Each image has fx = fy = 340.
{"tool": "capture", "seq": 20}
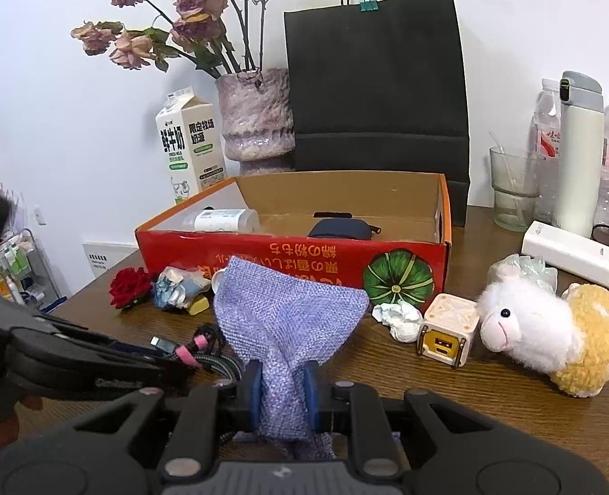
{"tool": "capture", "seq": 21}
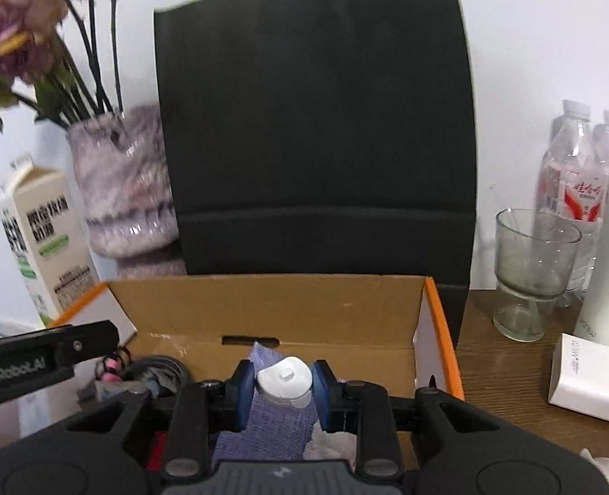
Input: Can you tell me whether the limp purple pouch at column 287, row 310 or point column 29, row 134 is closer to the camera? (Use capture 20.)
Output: The limp purple pouch at column 287, row 310
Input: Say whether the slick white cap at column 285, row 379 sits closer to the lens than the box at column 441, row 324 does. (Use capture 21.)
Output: Yes
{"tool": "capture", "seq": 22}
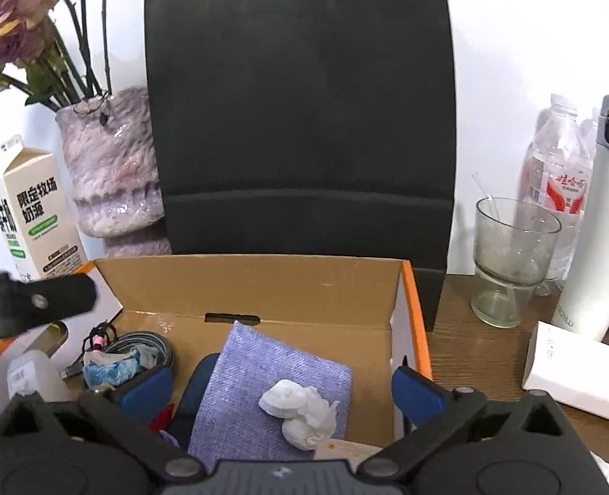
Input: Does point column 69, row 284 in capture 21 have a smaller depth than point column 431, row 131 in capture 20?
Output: Yes
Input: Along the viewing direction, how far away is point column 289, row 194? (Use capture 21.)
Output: 10.6 in
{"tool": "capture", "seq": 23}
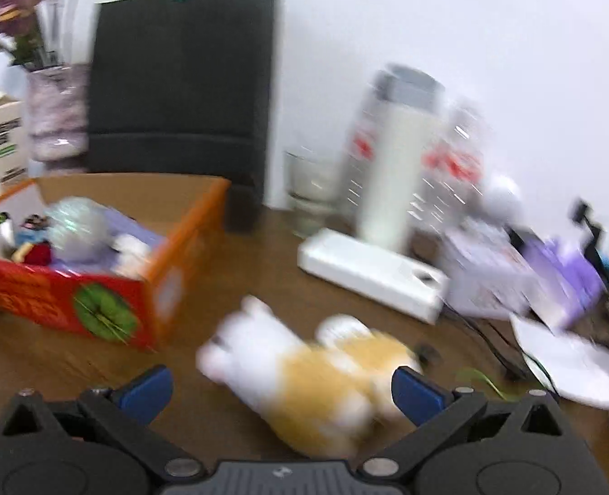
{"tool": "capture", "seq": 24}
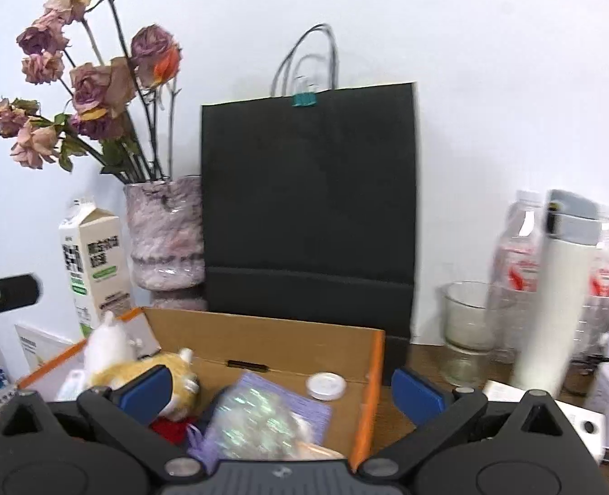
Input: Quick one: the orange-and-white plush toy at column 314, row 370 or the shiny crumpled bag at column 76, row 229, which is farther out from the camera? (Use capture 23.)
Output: The shiny crumpled bag
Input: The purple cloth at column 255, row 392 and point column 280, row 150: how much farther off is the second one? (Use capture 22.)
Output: 2.5 in
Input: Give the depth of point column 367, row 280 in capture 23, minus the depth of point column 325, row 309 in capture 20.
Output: 6.0 in
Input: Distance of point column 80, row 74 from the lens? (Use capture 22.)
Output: 9.5 in
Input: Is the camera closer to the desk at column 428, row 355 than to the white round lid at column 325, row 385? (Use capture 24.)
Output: No
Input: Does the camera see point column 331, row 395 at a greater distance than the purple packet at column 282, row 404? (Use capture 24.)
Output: Yes
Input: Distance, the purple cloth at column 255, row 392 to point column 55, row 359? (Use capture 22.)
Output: 8.4 in
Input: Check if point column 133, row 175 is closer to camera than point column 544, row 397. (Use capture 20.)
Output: No
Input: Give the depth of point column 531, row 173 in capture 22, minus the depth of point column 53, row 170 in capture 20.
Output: -27.5 in
